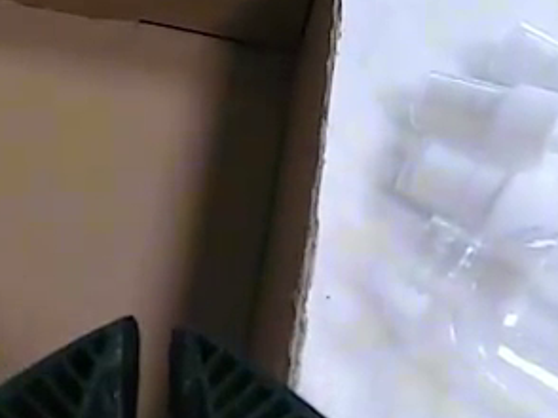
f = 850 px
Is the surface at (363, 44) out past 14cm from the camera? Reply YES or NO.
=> YES
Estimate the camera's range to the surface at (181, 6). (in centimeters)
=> 25.0cm
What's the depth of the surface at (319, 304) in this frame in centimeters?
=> 21.5cm
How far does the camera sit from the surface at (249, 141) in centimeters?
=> 23.9cm
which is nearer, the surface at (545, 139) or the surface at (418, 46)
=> The surface at (545, 139)
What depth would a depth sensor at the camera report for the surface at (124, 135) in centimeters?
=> 23.3cm
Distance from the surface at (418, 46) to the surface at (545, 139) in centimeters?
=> 6.4cm
